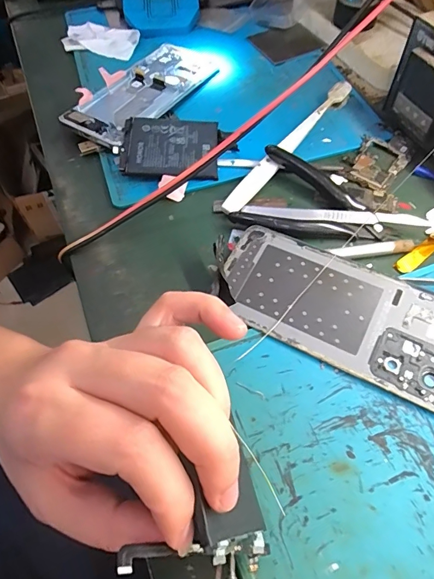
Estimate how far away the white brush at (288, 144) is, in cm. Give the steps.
Opposite edges: (348, 83), (224, 213)
Physical size across the view ≈ 15.1 cm
Size in pixels = √((348 − 224)² + (213 − 83)²) = 180 px
Focal length ≈ 400 px
Distance = focal length × physical size / size in pixels = 400 × 15.1 / 180 = 33.6 cm
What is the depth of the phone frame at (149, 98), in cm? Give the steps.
Opposite edges: (80, 134), (188, 49)
Physical size across the view ≈ 13.2 cm
Size in pixels = √((188 − 80)² + (134 − 49)²) = 137 px
Distance = focal length × physical size / size in pixels = 400 × 13.2 / 137 = 38.5 cm
